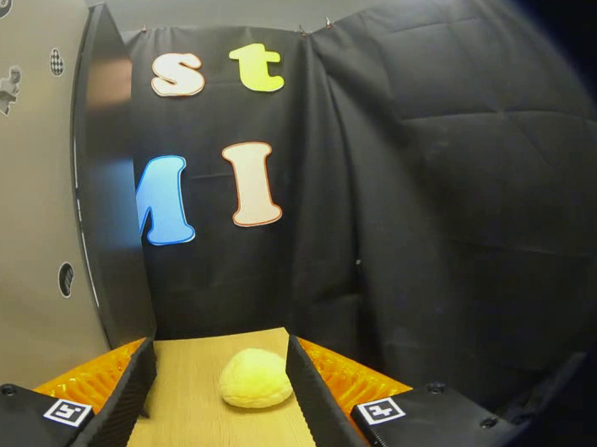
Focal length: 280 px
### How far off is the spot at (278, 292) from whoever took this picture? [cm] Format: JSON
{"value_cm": 89}

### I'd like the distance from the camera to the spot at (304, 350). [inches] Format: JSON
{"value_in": 5}

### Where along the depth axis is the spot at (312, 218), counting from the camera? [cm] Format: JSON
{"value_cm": 89}

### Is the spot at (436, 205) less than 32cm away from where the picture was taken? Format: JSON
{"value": false}

